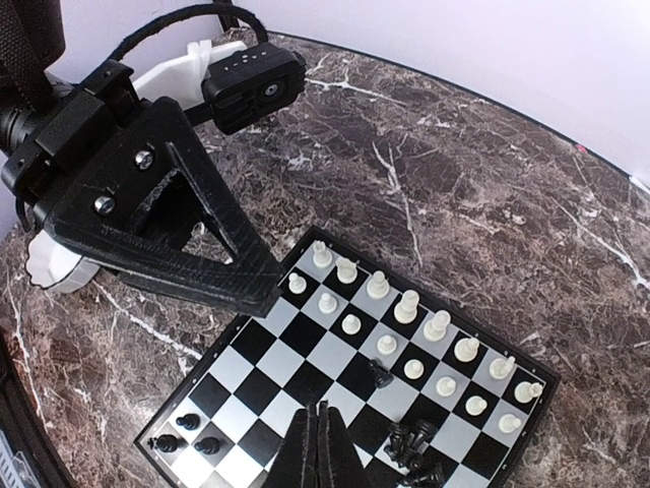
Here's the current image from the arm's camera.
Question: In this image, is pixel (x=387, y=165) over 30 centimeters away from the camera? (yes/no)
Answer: yes

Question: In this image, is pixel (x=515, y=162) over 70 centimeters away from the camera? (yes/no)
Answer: no

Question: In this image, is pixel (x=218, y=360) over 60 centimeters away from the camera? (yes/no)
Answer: no

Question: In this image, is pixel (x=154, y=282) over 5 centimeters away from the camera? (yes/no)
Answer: yes

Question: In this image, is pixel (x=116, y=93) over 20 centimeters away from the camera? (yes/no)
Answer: no

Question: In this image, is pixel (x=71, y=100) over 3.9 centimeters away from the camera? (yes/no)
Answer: yes

